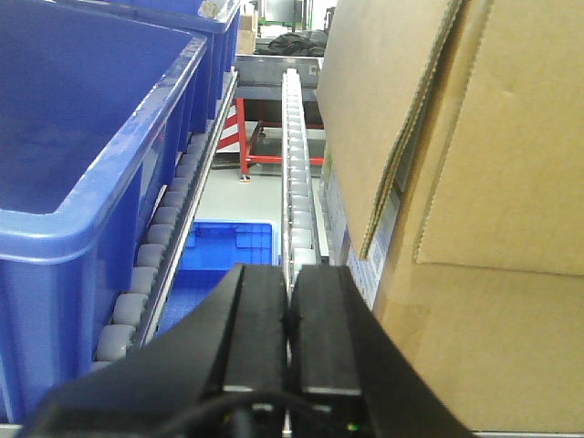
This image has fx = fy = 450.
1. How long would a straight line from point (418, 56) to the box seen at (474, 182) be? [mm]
Straight line: 66 mm.
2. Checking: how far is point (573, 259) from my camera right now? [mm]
Around 223 mm.
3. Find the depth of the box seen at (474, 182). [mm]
The box seen at (474, 182) sits about 204 mm away.
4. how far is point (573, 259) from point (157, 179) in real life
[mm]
The distance is about 384 mm.
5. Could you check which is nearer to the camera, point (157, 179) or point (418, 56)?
Point (418, 56) is closest.
